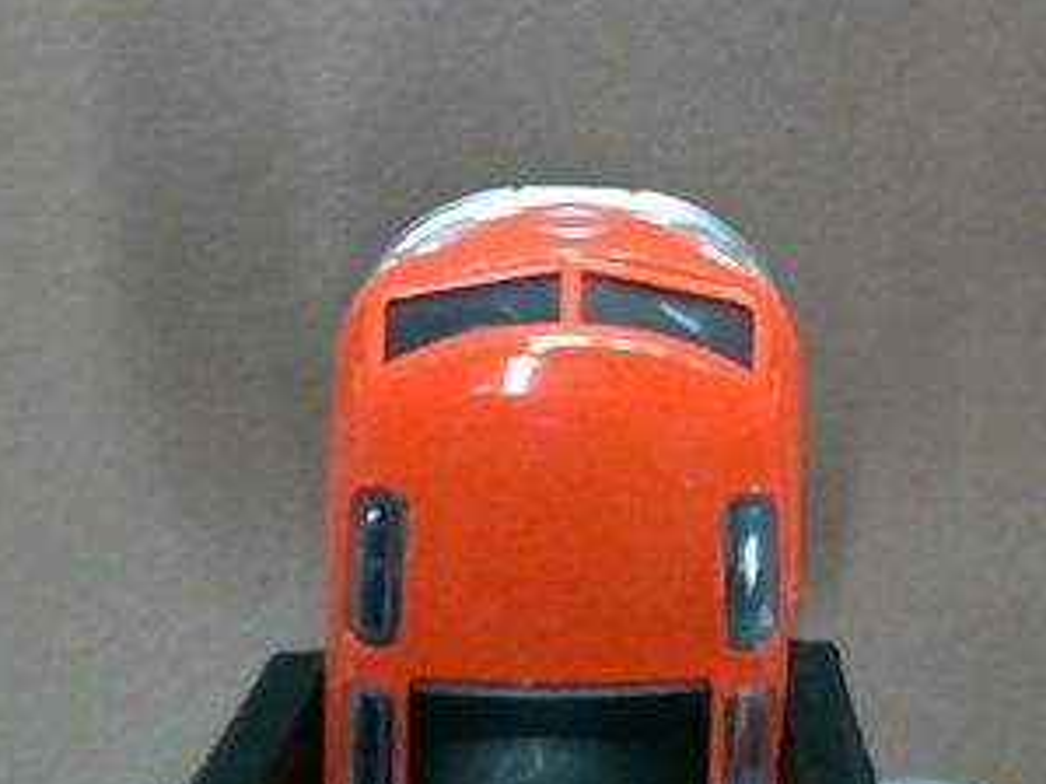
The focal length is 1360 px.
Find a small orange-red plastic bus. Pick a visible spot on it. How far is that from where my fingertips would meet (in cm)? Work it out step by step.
Where the fingertips would meet: at (555, 717), depth ≈ 16.4 cm
Small orange-red plastic bus: at (564, 502), depth ≈ 12.2 cm
Ahead = object depth - fingertip depth = 12.2 - 16.4 = -4.2 cm
Right of the fingertips ≈ 0.4 cm
Down from the fingertips ≈ -3.5 cm
Total distance = √(ahead² + right² + down²) = √((-4.2)² + 0.4² + (-3.5)²) = 5.5 cm
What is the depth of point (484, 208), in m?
0.14
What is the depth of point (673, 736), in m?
0.12
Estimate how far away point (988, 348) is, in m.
0.17
